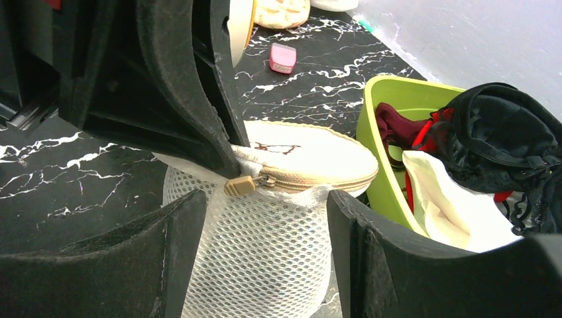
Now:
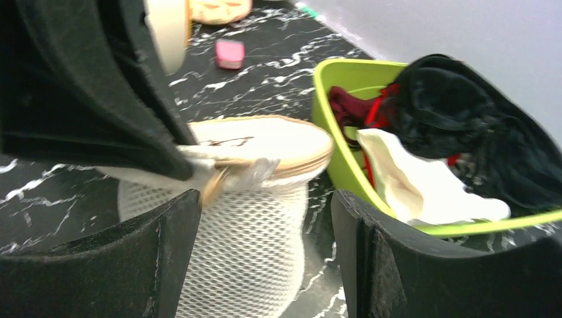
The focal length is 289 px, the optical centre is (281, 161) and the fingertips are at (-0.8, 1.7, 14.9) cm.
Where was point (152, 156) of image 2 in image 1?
[206, 150]
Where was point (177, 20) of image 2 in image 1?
[243, 22]
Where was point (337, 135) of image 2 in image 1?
[381, 153]
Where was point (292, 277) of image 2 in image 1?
[316, 292]
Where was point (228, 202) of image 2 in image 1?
[268, 206]
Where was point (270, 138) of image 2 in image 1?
[317, 150]
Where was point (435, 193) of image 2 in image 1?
[480, 229]
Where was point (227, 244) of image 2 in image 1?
[259, 247]
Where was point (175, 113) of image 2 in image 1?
[235, 114]
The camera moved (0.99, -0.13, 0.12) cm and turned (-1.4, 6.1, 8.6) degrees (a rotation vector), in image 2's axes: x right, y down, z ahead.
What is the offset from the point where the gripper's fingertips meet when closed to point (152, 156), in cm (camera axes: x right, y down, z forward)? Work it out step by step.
In image 1: (206, 150)
Lens distortion: small, but the parallax is too slight for a reliable depth
Estimated depth ≈ 13.0 cm
Right of the camera = (x - centre x) × depth / focal length = (152 - 281) × 13.0 / 289 = -5.8 cm
Down from the camera = (y - centre y) × depth / focal length = (156 - 161) × 13.0 / 289 = -0.2 cm
Offset = (right, down, depth) - fingertips = (-5.8, -0.2, 13.0) - (-0.8, 1.7, 14.9) = (-5.0, -1.9, -1.9) cm
Between the fingers? no
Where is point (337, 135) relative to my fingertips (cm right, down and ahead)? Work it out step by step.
In image 1: (381, 153)
Lens distortion: small
With the camera's turn undone = (381, 153) rotated by (1.4, -6.1, -8.6) degrees = (345, 134)
Disparity in x = 345 - 337 = 8 px, too small to triangulate
Estimated depth ≈ 31.2 cm
Right of the camera = (x - centre x) × depth / focal length = (337 - 281) × 31.2 / 289 = 6.0 cm
Down from the camera = (y - centre y) × depth / focal length = (135 - 161) × 31.2 / 289 = -2.8 cm
Offset = (right, down, depth) - fingertips = (6.0, -2.8, 31.2) - (-0.8, 1.7, 14.9) = (6.8, -4.5, 16.3) cm
Between the fingers? no
